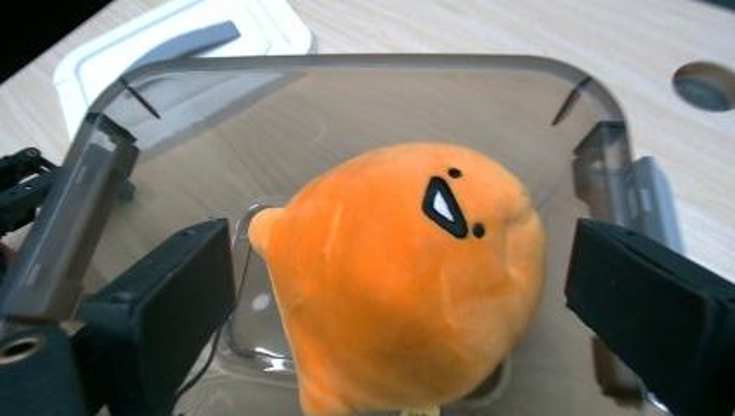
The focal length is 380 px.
**Question:** Along the viewing direction, how far away is point (x=493, y=354), in millimetres?
**Answer:** 151

**Question:** the depth at point (x=134, y=51), in millimetres?
**Answer:** 391

**Question:** What's the as-the-crow-flies distance from point (x=25, y=35) to point (x=39, y=33), in millimetres?
**Answer:** 18

**Question:** How far away does point (x=25, y=35) sit from the point where this was shot, in millimetres?
**Answer:** 453

